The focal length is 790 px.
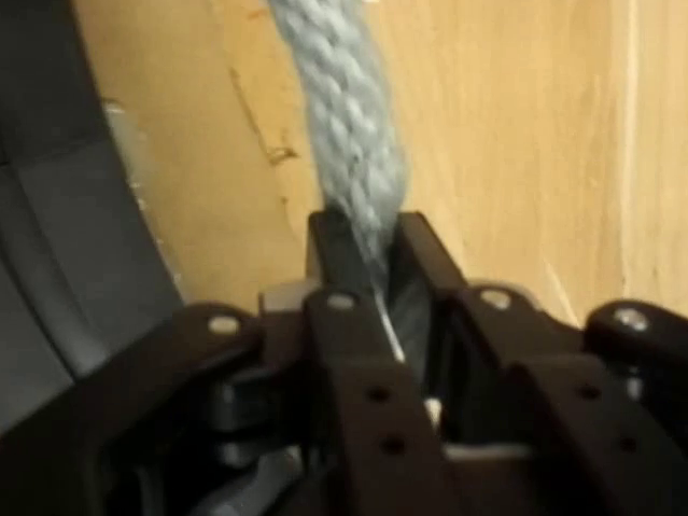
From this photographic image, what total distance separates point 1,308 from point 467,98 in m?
0.21

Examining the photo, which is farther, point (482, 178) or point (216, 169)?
point (482, 178)

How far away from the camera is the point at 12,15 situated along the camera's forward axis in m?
0.17

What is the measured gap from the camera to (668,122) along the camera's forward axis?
384 millimetres

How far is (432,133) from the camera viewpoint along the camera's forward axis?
12.98 inches

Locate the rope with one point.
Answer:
(339, 68)

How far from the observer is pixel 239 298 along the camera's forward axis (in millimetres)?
254

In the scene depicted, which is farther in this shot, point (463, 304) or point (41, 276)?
point (41, 276)

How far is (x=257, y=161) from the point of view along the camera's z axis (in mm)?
241

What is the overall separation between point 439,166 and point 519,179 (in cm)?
4.2

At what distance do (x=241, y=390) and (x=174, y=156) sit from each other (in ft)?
0.41

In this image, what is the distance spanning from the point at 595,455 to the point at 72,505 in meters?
0.06

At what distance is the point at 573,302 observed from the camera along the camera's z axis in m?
0.40

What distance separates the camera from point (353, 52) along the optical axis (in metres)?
0.15

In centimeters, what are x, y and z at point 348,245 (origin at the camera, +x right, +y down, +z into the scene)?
(0.1, -0.3, 15.5)

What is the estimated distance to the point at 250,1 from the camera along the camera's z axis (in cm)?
27.5

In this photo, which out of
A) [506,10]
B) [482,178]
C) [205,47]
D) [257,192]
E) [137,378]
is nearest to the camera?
[137,378]

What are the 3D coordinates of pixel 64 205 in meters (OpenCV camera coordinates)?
(-0.072, -0.014, 0.195)
